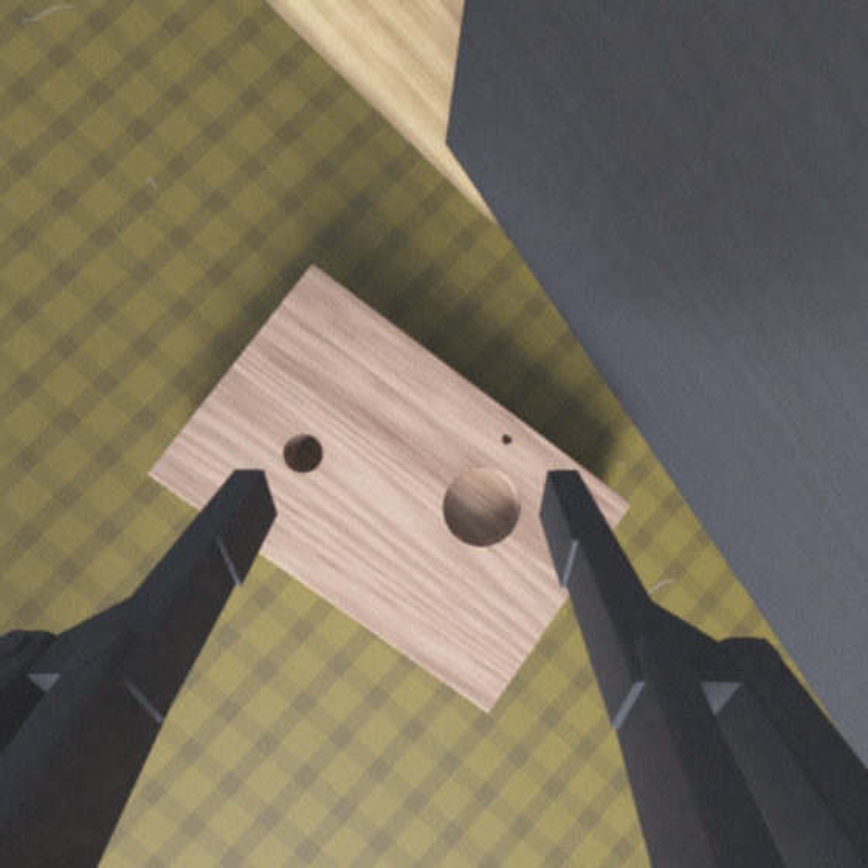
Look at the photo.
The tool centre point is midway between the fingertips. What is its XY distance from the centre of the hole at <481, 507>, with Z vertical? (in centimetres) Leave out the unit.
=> 3.4
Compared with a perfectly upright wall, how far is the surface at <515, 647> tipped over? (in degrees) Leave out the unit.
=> 90
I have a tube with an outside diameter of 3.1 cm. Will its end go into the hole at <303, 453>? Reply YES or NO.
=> NO.
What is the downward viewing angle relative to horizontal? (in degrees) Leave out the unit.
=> 85
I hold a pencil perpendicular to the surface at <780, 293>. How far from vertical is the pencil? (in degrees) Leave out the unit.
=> 90
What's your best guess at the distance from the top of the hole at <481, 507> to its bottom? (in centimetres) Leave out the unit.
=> 0.9
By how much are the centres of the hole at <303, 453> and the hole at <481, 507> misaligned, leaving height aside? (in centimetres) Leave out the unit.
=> 7.7
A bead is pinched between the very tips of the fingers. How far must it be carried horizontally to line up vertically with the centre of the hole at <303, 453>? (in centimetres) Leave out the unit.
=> 4.3
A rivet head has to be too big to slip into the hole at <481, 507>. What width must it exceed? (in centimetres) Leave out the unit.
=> 3.3
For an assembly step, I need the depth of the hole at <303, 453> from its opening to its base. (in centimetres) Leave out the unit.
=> 2.2
